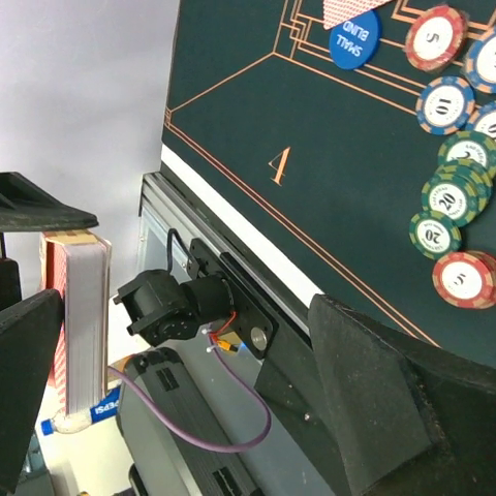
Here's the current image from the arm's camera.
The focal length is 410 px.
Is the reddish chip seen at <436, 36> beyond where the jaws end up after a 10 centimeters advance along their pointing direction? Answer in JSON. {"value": true}
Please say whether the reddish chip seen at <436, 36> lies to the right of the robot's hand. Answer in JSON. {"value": true}
